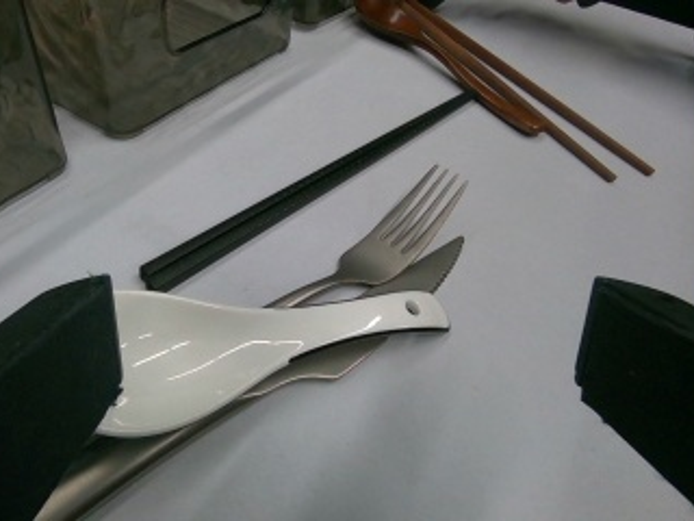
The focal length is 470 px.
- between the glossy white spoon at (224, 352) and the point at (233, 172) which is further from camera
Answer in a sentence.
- Given the glossy white spoon at (224, 352) and the point at (233, 172), the farther one from the lens is the point at (233, 172).
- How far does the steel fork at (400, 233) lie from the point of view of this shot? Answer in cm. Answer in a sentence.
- Looking through the camera, the steel fork at (400, 233) is about 21.1 centimeters away.
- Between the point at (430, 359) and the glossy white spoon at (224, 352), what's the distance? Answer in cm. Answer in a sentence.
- The Euclidean distance from the point at (430, 359) to the glossy white spoon at (224, 352) measures 7.5 centimeters.
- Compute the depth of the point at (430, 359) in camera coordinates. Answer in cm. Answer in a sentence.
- The z-distance from the camera to the point at (430, 359) is 17.2 centimeters.
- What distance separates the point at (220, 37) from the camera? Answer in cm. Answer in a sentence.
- The point at (220, 37) lies at roughly 24.2 centimeters from the camera.
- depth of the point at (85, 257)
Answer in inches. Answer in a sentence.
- From where the picture was taken, the point at (85, 257) is about 6.7 inches away.
